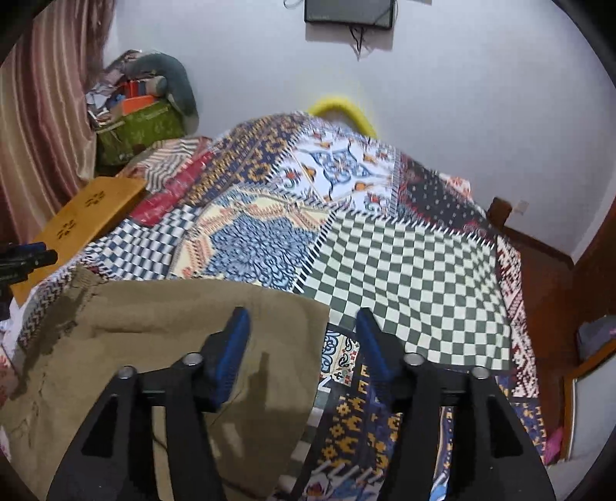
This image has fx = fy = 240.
[request] Estimate how far from the lens pixel <302, 188> is. In inches, please.
[reply] 14.6
[request] Estimate how far from the lens pixel <359, 365> is. In inches, please.
[reply] 7.4
[request] Estimate how far from the lens pixel <432, 221> is. In inches, please.
[reply] 12.5
[request] Estimate how far from the lens pixel <197, 290> is. In inches, please.
[reply] 8.3
[request] Estimate how far from the lens pixel <131, 313> is. In inches, please.
[reply] 7.2
[request] Estimate how far from the lens pixel <319, 296> is. In inches, please.
[reply] 8.7
[request] From where this photo was taken, how far away is pixel <303, 404>? In inches, please.
[reply] 5.8
[request] Between pixel <303, 404> and pixel <359, 365>, what's the distance? In inches, please.
[reply] 2.5
